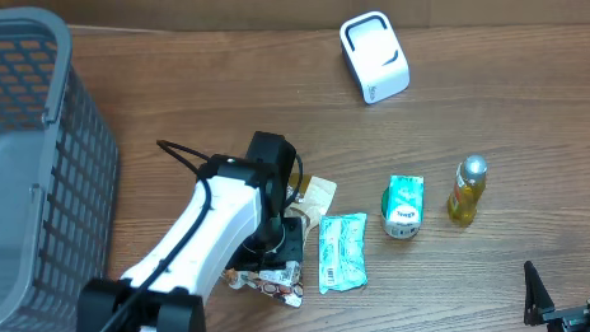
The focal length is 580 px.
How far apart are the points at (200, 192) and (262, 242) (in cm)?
17.2
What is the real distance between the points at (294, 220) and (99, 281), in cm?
36.4
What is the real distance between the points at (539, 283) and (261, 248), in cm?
35.3
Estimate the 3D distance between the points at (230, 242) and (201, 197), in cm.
5.4
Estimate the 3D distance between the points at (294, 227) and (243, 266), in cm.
8.6
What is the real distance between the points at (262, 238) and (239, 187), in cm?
13.9
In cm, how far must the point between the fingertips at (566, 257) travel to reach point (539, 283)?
6.3
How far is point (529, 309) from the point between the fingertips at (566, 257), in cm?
8.3
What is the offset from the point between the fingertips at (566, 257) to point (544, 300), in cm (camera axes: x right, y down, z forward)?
-4.3, 4.9, -5.3
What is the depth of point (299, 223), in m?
0.802
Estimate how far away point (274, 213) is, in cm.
66.2
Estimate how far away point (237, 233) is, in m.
0.580
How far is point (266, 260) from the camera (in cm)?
77.8
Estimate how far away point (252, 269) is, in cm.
79.1
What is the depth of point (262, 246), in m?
0.738
